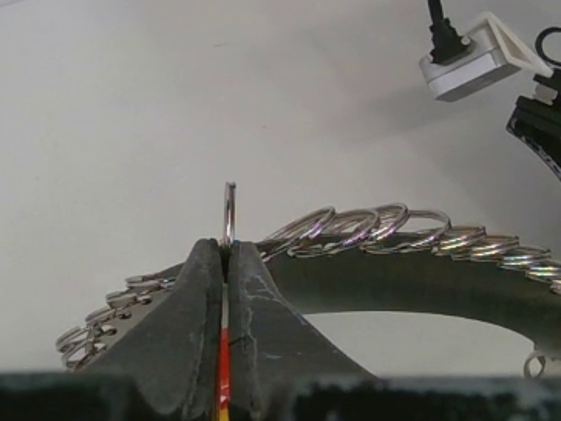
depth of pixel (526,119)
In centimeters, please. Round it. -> Depth: 30 centimeters.
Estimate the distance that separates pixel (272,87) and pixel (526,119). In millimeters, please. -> That's roughly 229 millimeters.
